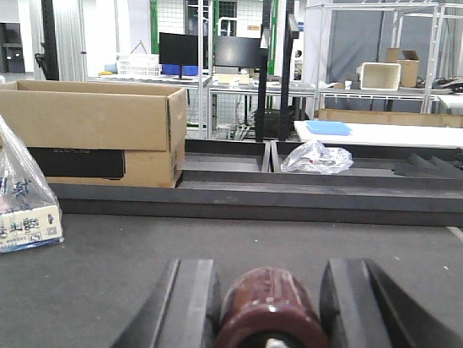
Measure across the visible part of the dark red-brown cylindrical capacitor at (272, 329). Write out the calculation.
True size ≈ 2.3 cm
Opposite edges: (218, 329), (322, 329)
Size in pixels = 322 - 218 = 104 px
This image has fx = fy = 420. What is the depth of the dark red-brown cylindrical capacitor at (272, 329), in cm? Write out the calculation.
Depth = focal length · true size / size in pixels = 420 · 2.3 / 104 = 9.3 cm
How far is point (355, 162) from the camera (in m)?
1.742
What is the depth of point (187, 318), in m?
0.087
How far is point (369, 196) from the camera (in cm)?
100.4
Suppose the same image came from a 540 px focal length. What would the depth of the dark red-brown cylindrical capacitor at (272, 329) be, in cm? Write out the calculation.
Depth = focal length · true size / size in pixels = 540 · 2.3 / 104 = 11.9 cm
